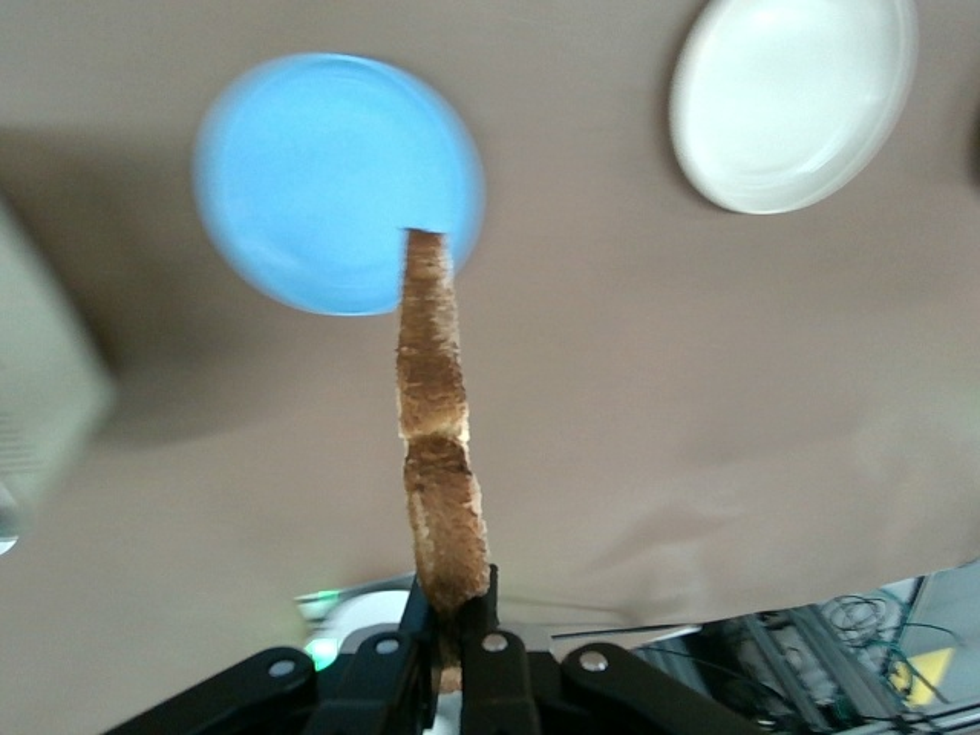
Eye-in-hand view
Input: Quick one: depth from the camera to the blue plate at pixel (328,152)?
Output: Along the camera's viewing axis, the blue plate at pixel (328,152) is 45 centimetres out.
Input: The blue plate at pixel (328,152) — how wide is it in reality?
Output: Measured across, the blue plate at pixel (328,152) comes to 22 centimetres.
